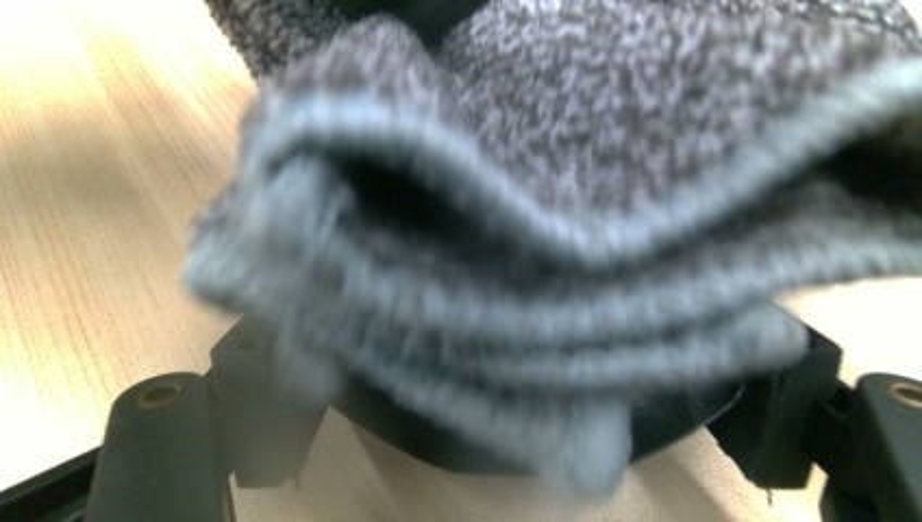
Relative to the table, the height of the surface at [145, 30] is 0.000 m.
